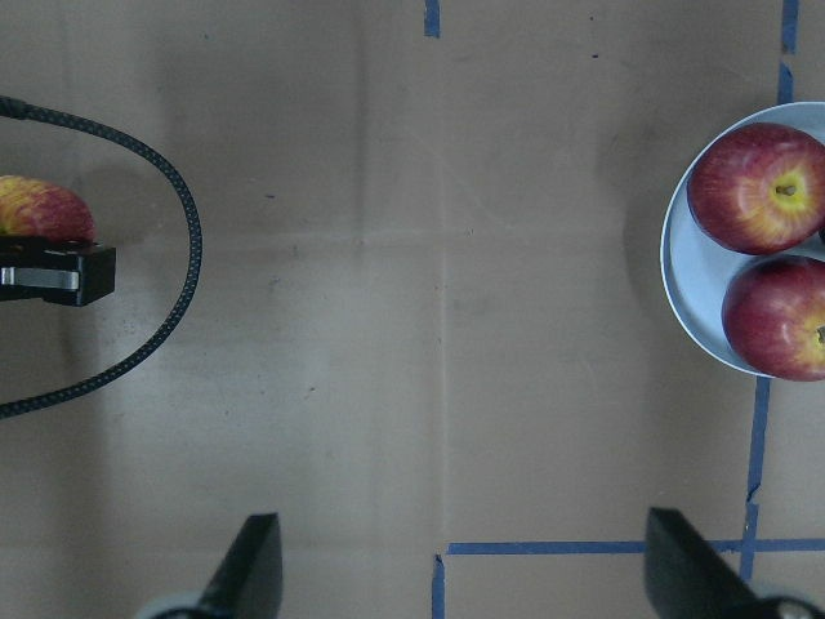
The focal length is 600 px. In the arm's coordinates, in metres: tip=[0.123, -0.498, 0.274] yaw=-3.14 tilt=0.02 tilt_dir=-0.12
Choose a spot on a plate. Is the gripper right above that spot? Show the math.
Plate: pixel (700, 270)
Going straight down, the gripper lands at: (441, 353)
Gap right in the image ≈ 0.176 m
Gap up in the image ≈ 0.056 m
Image right, in the arm's axes = (cos(yaw), sin(yaw)) = (cos(-3.14), sin(-3.14)) = (-1.000, -0.002)
Image up, in the arm's axes = (-sin(yaw), cos(yaw)) = (0.002, -1.000)
Move = gap right · image right + gap up · image up = 0.176 · (-1.000, -0.002) + 0.056 · (0.002, -1.000) = (-0.176, -0.056) m
Target = tip + move = (0.123, -0.498) + (-0.176, -0.056) = (-0.053, -0.554) m
Length of the move = √((-0.176)² + (-0.056)²) = 0.185 m
Lined up (within 0.02 m)? 0.185 ≥ 0.02, so no
